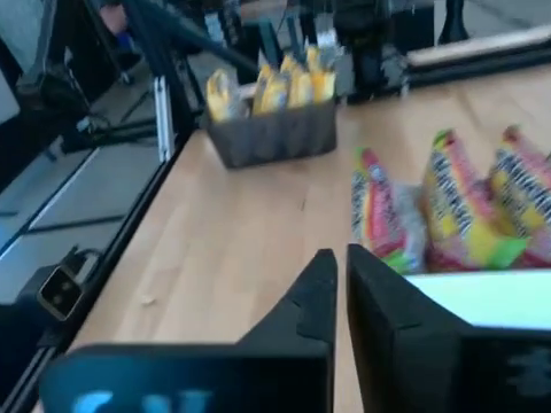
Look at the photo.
(1) need distance the point at <533, 234> to the dark tray @ <272, 131>
In centimeters, please. Roughly is fine. Spell it out.
Solution: thirty-seven centimetres
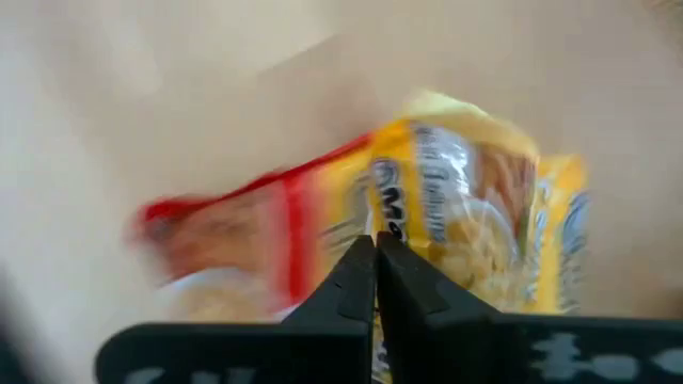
(2) need distance the point at <232, 286> to the point at <394, 272>
In centimeters, please. Roughly is fine. Spell it out.
Solution: eleven centimetres
